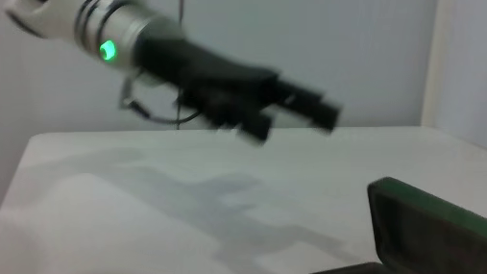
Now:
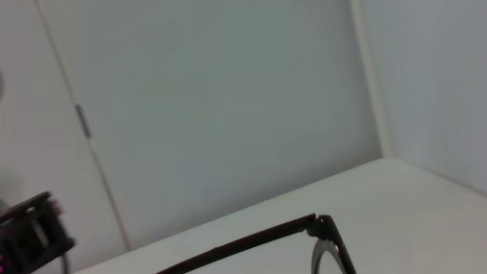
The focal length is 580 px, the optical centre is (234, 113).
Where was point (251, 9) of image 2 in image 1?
out of view
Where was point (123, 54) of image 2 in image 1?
out of view
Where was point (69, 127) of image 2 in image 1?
out of view
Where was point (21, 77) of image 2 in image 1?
out of view
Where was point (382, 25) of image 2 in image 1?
out of view
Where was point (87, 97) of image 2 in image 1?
out of view
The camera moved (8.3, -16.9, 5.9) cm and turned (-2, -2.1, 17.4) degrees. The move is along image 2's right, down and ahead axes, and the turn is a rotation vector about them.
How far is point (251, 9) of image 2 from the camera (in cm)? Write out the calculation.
Same point in image 1: out of view, so can't triangulate
Depth by eye ≈ 74.1 cm
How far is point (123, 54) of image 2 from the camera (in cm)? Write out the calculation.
Same point in image 1: out of view, so can't triangulate
Depth by eye ≈ 70.2 cm
